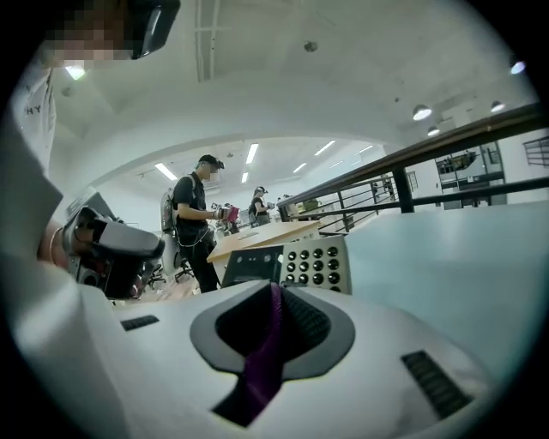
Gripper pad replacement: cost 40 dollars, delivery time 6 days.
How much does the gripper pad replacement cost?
40 dollars
What distance separates the spot at (233, 134) from the camera? In m, please. Roughly is fine.
Approx. 1.6 m
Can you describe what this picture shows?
A wide-angle gripper camera view of a bright white room where people wearing headgear and backpacks work at tables, with a purple item between the gripper's jaws and a black railing to the right.
From this vantage point, how far off is the spot seen at (268, 237)? In m, please. Roughly is fine.
Approx. 0.9 m
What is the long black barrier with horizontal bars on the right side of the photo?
A metal railing
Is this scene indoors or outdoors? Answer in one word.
Indoors
Along the viewing direction, how far away is the spot at (323, 123)? In m, please. Roughly is fine.
Approx. 2.1 m
